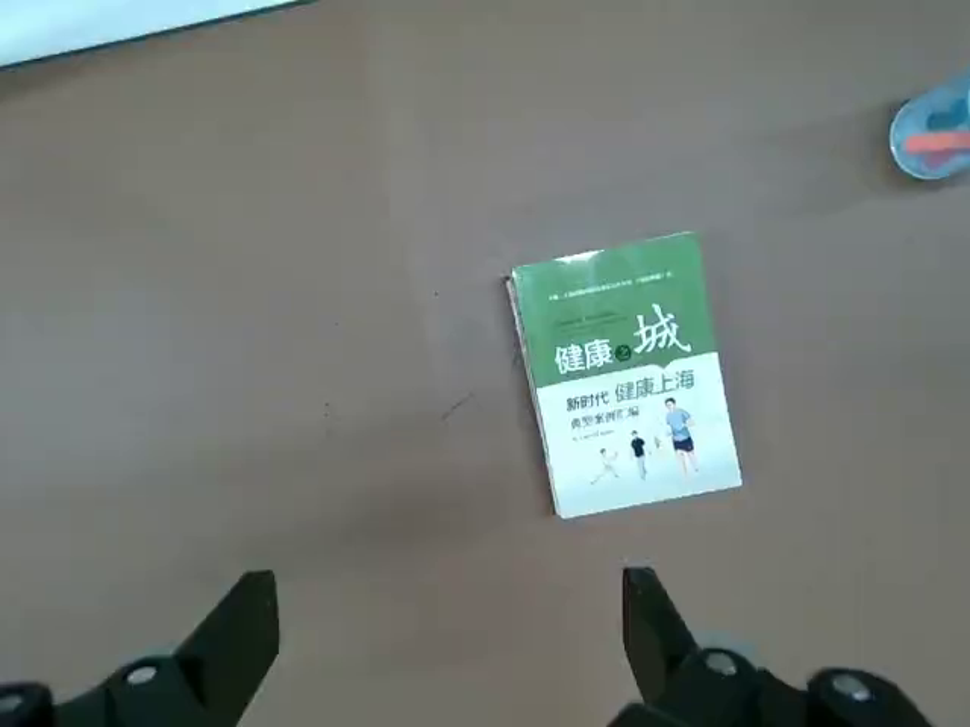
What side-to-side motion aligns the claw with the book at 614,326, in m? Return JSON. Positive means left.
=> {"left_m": -0.12}
